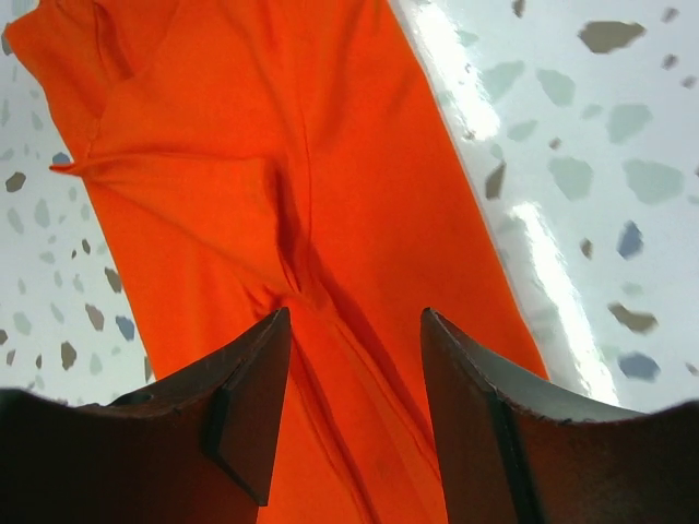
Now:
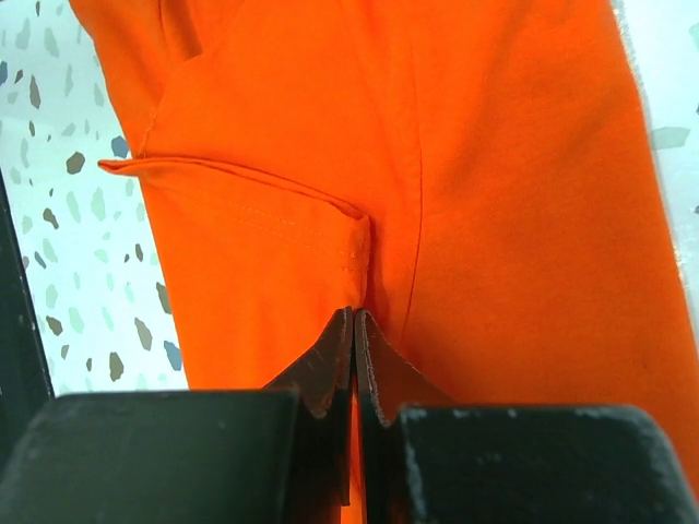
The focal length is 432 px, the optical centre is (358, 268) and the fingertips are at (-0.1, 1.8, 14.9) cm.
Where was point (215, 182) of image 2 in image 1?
[155, 166]
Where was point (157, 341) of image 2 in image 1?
[109, 319]
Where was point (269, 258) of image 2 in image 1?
[202, 217]
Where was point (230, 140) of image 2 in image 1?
[163, 137]
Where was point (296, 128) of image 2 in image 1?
[212, 122]
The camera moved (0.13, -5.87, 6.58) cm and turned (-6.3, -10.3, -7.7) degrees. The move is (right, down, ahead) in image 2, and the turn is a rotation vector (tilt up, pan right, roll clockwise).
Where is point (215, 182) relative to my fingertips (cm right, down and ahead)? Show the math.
Match in image 1: (155, 166)
Lens distortion: small
With the camera's turn undone = (155, 166) rotated by (6.3, 10.3, 7.7) degrees = (256, 102)
Parallax in y = 102 - 182 = -80 px
Pixels from centre = 102 - 268 = -166 px
Depth = (focal length * move down - pixels from centre * move ahead) / parallax = (432 * (-5.87) - (-166) * 6.58) / (-80) = (-2535.84 - (-1092.28)) / (-80) = -1443.56 / (-80) = 18.0 cm
Right of the camera = (x - centre x) * depth / focal length = (215 - 358) * 18.0 / 432 = -6.0 cm
Down from the camera = (y - centre y) * depth / focal length = (182 - 268) * 18.0 / 432 = -3.6 cm
From the fingertips = (right, down, depth) - fingertips = (-6.0, -3.6, 18.0) - (-0.1, 1.8, 14.9) = (-5.9, -5.4, 3.1) cm
Would closing now pinch that exact spot? no
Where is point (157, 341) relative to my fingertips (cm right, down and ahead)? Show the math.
Match in image 1: (109, 319)
Lens distortion: small
With the camera's turn undone = (109, 319) rotated by (6.3, 10.3, 7.7) degrees = (203, 243)
Parallax in y = 243 - 341 = -98 px
Pixels from centre = 243 - 268 = -25 px
Depth = (focal length * move down - pixels from centre * move ahead) / parallax = (432 * (-5.87) - (-25) * 6.58) / (-98) = (-2535.84 - (-164.5)) / (-98) = -2371.34 / (-98) = 24.2 cm
Right of the camera = (x - centre x) * depth / focal length = (157 - 358) * 24.2 / 432 = -11.3 cm
Down from the camera = (y - centre y) * depth / focal length = (341 - 268) * 24.2 / 432 = 4.1 cm
From the fingertips = (right, down, depth) - fingertips = (-11.3, 4.1, 24.2) - (-0.1, 1.8, 14.9) = (-11.2, 2.3, 9.3) cm
Would closing now pinch that exact spot? no
